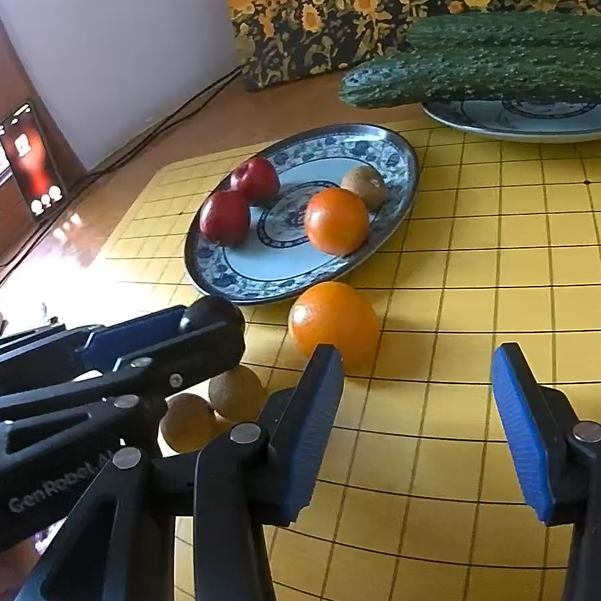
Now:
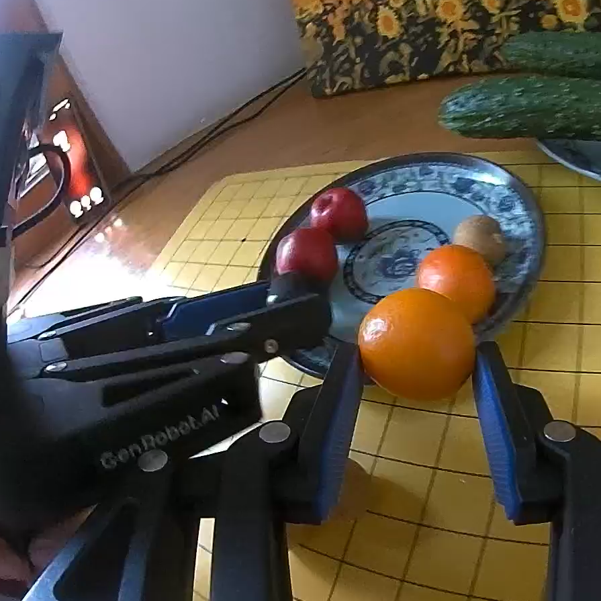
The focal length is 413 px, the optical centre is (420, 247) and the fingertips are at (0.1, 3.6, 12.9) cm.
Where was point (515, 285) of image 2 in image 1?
[390, 221]
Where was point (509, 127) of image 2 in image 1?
[394, 95]
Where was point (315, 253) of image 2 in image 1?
[231, 212]
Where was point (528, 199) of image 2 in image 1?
[407, 151]
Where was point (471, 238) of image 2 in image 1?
[352, 183]
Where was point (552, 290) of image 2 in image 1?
[427, 225]
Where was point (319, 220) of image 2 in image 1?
[237, 186]
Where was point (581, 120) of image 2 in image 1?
[453, 82]
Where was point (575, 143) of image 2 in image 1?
[460, 106]
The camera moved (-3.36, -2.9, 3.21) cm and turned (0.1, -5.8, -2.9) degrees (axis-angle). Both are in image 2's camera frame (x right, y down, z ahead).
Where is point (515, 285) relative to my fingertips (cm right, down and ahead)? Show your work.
In image 1: (390, 221)
Lens distortion: small
Without the rotation = (390, 221) rotated by (-0.1, 5.8, 2.9) degrees = (433, 221)
Shift in x = 433 - 515 = -82 px
Pixels from centre = 433 - 420 = 13 px
Depth = (focal length * move right - pixels from centre * move ahead) / shift = (413 * (-3.36) - 13 * 3.21) / (-82) = (-1387.68 - 41.73) / (-82) = -1429.41 / (-82) = 17.4 cm
Right of the camera = (x - centre x) * depth / focal length = (515 - 420) * 17.4 / 413 = 4.0 cm
Down from the camera = (y - centre y) * depth / focal length = (285 - 247) * 17.4 / 413 = 1.6 cm
Offset = (right, down, depth) - fingertips = (4.0, 1.6, 17.4) - (0.1, 3.6, 12.9) = (3.9, -2.0, 4.5) cm
If I closed now, would that point be between the fingertips? no
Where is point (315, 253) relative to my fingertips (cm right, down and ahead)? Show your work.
In image 1: (231, 212)
Lens distortion: too large to triangulate
Depth by eye: about 19.3 cm
Right of the camera = (x - centre x) * depth / focal length = (315 - 420) * 19.3 / 413 = -4.9 cm
Down from the camera = (y - centre y) * depth / focal length = (253 - 247) * 19.3 / 413 = 0.3 cm
Offset = (right, down, depth) - fingertips = (-4.9, 0.3, 19.3) - (0.1, 3.6, 12.9) = (-5.0, -3.3, 6.4) cm
If I closed now, would that point be between the fingertips? no
